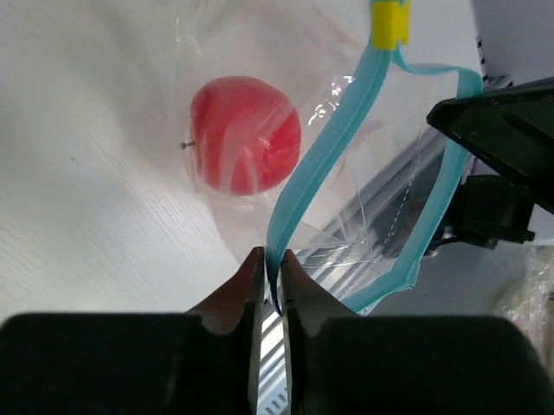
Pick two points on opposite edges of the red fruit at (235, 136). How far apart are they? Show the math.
True size ≈ 7.3 cm
Edges: (191, 136), (300, 136)
Size in the image = 300 − 191 = 109 px
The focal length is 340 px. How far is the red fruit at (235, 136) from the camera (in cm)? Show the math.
Depth = focal length × true size / size in the image = 340 × 7.3 / 109 = 22.8 cm
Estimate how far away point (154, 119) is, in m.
0.298
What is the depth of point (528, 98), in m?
0.161
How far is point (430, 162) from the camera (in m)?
0.517
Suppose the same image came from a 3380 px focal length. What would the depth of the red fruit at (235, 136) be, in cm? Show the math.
Depth = focal length × true size / size in the image = 3380 × 7.3 / 109 = 226.4 cm
